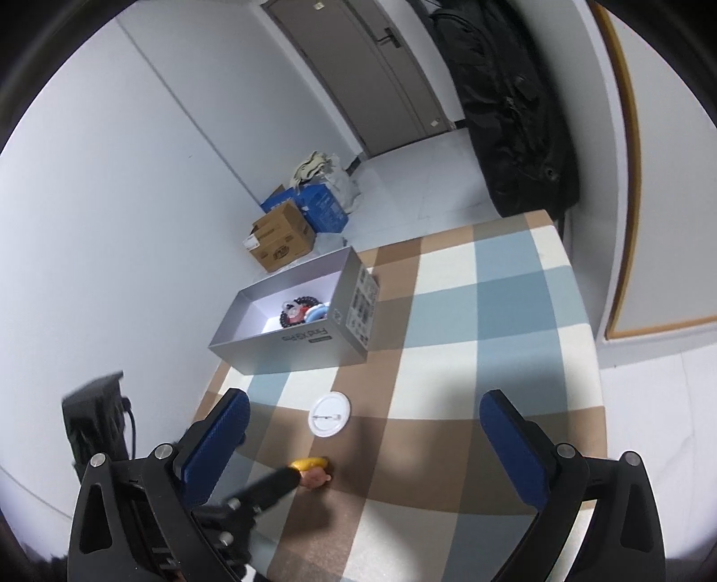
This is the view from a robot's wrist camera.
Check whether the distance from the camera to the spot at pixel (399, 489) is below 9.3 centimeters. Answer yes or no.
No.

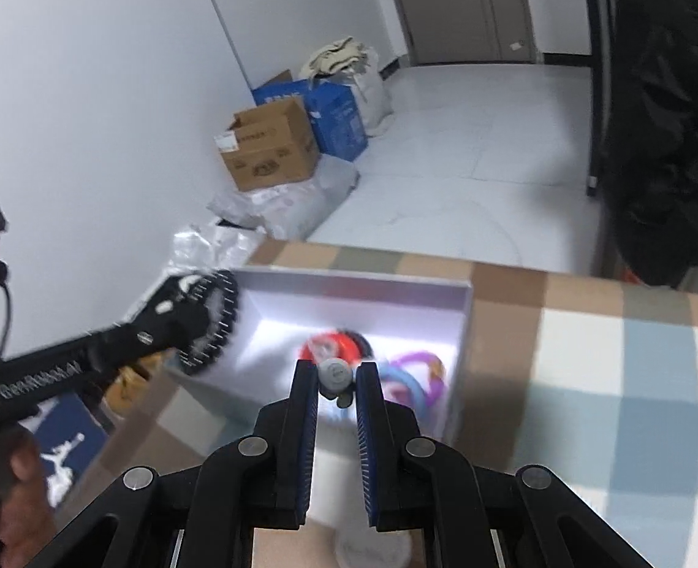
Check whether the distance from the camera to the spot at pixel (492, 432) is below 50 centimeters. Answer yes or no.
Yes.

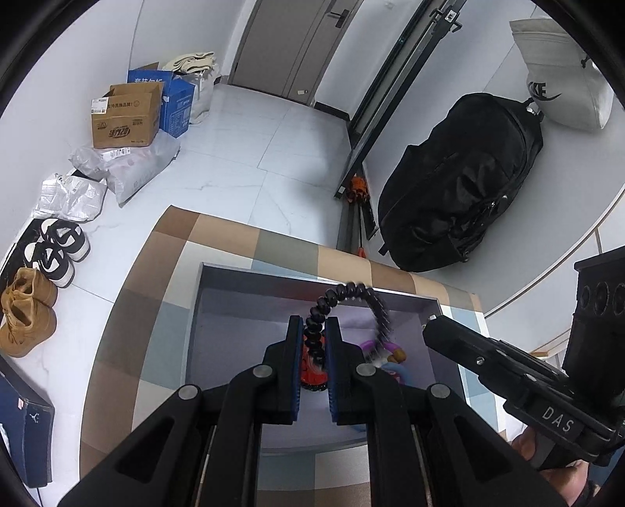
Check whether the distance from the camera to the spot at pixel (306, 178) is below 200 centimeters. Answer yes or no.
Yes.

